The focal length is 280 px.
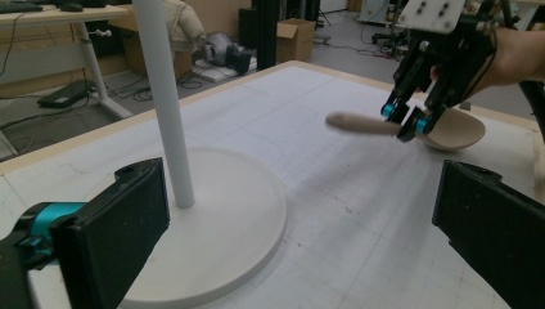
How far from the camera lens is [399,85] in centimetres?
32.6

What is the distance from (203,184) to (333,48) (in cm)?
342.4

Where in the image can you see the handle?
[360, 125]

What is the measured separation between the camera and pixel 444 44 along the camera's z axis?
0.264 m

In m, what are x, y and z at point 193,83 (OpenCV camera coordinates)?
(-0.638, -0.577, 2.281)

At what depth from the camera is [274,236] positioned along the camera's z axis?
25.6 centimetres

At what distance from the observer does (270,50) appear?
4.968ft

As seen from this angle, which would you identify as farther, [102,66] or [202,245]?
[102,66]

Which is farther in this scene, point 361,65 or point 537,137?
point 361,65

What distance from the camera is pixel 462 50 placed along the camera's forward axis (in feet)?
0.879

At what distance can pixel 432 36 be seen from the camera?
26.2cm

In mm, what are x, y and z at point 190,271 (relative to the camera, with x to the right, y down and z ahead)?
(-65, 95, 224)

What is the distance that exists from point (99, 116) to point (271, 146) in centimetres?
180.9

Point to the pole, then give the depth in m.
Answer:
(162, 97), 0.214 m

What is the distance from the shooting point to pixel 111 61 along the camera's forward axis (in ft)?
7.592

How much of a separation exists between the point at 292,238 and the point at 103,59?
2.577m

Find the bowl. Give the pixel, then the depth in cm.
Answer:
(456, 133), 39.9 cm

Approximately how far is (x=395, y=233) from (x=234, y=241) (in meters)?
0.159

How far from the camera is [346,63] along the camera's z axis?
284.8cm

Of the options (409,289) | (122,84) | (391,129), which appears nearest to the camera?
(409,289)
